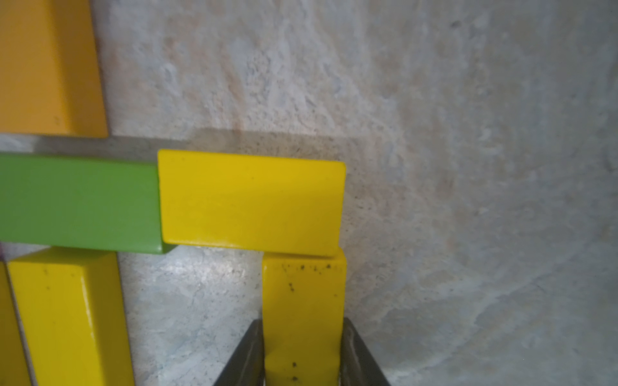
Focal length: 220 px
Prompt: Would the short yellow block at (250, 204) go between two walls 43 millimeters apart? Answer in JSON.
Response: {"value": true}

Prompt: Please estimate how far the long yellow block at (304, 294) lies from the short yellow block at (250, 204). (Unit: mm) Answer in JSON.
Response: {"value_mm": 36}

Prompt: What would a ruler say the short yellow block at (250, 204) is, lengthwise, in mm? Answer in JSON.
Response: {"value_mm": 60}

Prompt: Can you tell how far the green block at (78, 204) is from the camera, in mm? Answer in JSON.
Response: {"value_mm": 74}

